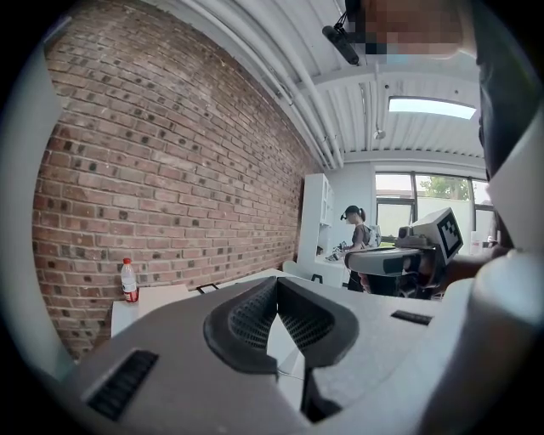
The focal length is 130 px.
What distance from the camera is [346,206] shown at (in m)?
2.542

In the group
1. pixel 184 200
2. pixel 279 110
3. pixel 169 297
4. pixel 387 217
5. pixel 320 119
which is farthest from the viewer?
pixel 387 217

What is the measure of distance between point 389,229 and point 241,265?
3.142m

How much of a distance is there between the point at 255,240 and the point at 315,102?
62.82 inches

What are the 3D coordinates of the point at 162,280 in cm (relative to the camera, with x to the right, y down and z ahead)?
(-58.4, 34.6, 50.2)

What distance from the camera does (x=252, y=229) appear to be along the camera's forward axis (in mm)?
1055

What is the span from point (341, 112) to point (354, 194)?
5.386 ft

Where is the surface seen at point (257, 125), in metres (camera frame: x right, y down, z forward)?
(-0.150, -0.804, 0.998)

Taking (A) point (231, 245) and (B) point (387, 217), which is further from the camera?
(B) point (387, 217)

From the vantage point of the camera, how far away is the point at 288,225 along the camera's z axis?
61.99 inches

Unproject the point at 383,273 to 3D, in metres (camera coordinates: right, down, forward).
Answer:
(0.140, 0.075, 0.125)

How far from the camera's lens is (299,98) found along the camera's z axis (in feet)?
3.587

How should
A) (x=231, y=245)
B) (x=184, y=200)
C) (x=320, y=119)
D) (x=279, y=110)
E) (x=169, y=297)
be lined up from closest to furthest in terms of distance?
(x=169, y=297), (x=184, y=200), (x=231, y=245), (x=279, y=110), (x=320, y=119)

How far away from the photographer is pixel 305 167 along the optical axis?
1.938 meters

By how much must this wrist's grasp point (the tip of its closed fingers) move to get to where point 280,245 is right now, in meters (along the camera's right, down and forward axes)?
(0.073, 0.304, 1.345)

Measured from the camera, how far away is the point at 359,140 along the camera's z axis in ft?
6.900

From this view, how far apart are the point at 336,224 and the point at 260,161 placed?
2214mm

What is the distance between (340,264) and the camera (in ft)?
4.868

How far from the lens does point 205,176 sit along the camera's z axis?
691 mm

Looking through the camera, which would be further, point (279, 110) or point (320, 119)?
point (320, 119)

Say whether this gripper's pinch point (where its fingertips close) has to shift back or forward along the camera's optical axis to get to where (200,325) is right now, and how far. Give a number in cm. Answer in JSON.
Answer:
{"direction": "back", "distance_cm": 6.6}

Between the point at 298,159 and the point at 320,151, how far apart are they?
0.766 m

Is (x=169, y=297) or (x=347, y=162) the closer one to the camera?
(x=169, y=297)

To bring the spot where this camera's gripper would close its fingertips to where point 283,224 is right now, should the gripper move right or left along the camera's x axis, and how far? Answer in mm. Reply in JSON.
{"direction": "right", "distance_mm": 102}

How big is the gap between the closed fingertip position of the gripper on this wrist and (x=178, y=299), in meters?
0.655

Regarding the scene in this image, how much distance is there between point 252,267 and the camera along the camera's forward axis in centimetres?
107.1

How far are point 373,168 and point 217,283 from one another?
3356 millimetres
